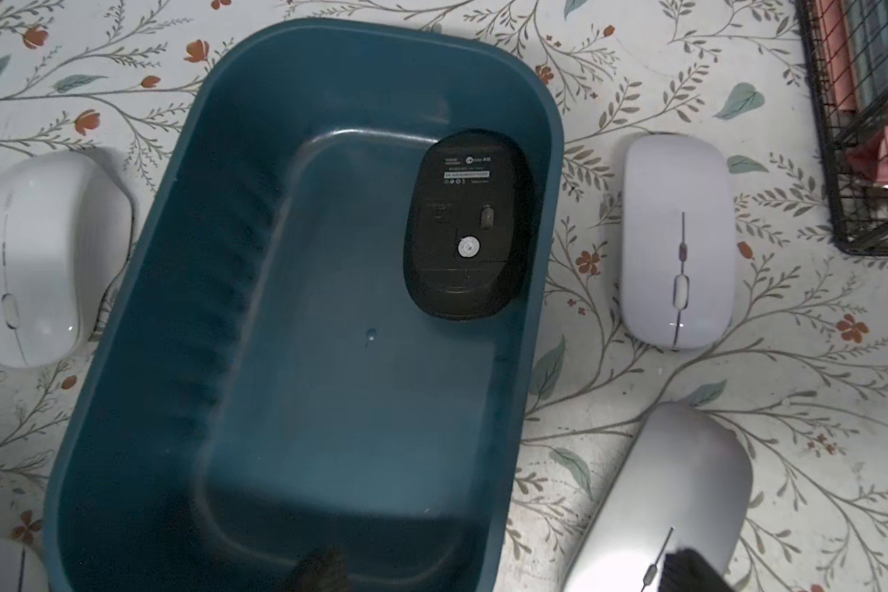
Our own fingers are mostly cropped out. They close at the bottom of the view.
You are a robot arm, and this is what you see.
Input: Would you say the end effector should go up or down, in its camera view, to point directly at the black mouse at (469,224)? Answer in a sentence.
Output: Shift up, then it points at the black mouse at (469,224).
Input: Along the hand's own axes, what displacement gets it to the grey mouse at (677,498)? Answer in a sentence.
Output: The fingertips will meet the grey mouse at (677,498) after a gripper-frame move of 70 mm right, 73 mm down and 87 mm forward.
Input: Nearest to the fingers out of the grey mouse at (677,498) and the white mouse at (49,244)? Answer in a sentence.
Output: Closest is the grey mouse.
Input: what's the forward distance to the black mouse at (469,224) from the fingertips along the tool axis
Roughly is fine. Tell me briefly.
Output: Still 155 mm.
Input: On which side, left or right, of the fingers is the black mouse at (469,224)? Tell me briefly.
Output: Going by the photo, left.
